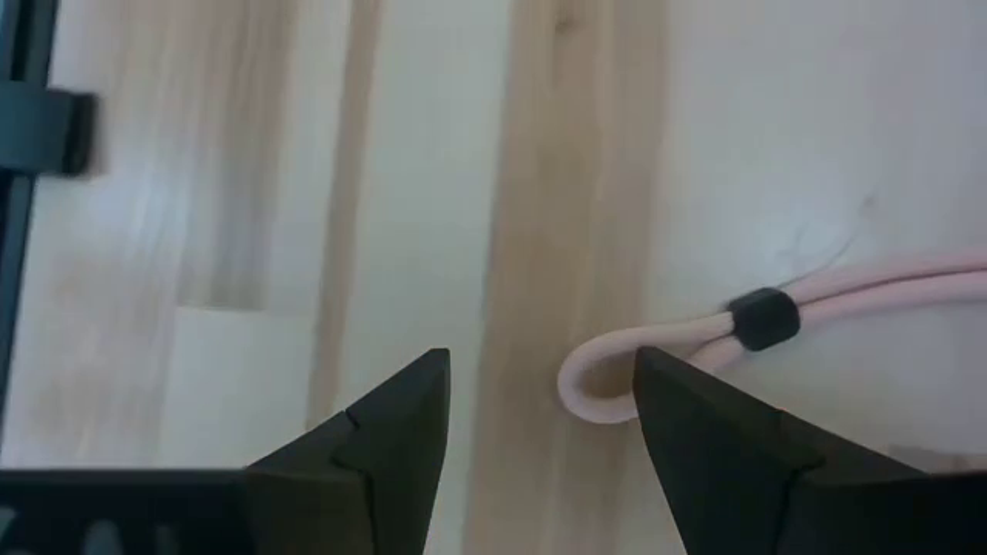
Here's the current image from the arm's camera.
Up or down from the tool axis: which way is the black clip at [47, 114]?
up
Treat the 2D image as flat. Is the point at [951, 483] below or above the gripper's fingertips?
below
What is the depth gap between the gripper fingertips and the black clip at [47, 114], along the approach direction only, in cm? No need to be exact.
5 cm
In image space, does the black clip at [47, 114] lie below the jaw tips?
no
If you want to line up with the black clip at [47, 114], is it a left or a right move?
left
